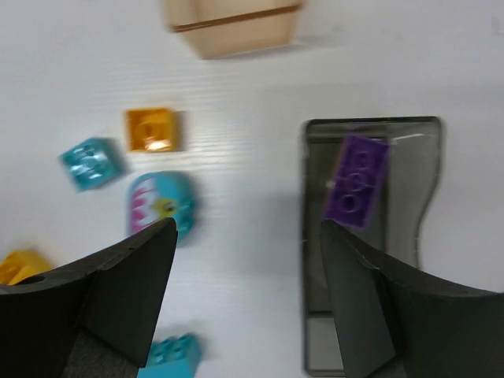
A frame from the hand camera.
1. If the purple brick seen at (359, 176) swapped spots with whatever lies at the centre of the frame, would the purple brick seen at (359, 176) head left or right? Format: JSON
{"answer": "left"}
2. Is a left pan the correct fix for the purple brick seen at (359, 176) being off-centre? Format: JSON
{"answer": "no"}
